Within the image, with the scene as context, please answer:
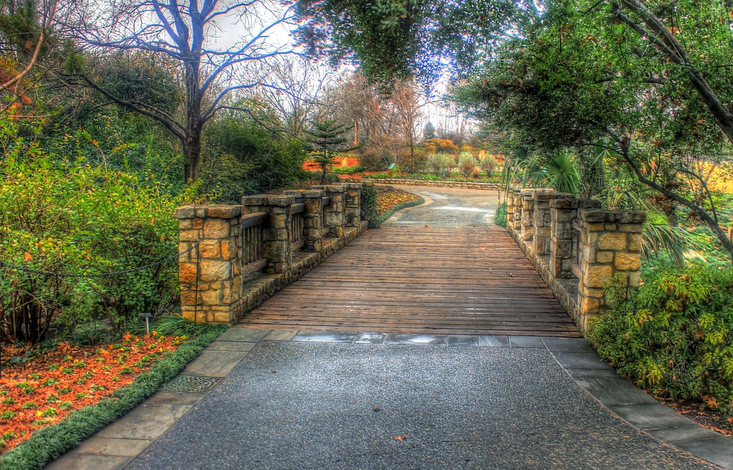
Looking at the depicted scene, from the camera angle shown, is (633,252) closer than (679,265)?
Yes

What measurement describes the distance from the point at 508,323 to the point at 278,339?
271 centimetres

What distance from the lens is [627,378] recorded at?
4.76 m

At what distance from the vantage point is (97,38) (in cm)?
1229

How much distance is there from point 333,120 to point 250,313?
46.4 feet

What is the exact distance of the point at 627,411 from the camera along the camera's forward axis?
4.11m

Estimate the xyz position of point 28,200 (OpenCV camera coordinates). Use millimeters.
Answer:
(-3404, -346, 5602)

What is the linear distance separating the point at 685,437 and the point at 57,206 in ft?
19.7

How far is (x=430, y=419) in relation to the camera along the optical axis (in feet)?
13.0

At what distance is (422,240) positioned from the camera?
13252 mm

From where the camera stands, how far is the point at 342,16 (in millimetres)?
5632

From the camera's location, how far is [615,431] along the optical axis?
376 centimetres

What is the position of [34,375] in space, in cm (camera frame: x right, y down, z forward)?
(-284, 120, 477)

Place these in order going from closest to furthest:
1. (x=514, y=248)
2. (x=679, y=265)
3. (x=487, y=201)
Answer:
(x=679, y=265), (x=514, y=248), (x=487, y=201)

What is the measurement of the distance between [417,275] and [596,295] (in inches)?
148

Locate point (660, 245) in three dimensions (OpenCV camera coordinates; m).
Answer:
(5.17, 0.18, 9.41)

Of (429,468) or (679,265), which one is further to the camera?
(679,265)

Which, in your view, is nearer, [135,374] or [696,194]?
[135,374]

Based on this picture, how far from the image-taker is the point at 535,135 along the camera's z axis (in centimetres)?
720

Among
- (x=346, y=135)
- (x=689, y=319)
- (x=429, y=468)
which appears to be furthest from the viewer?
(x=346, y=135)

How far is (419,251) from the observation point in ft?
38.4

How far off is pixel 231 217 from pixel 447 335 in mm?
2775

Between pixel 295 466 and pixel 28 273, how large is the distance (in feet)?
11.1
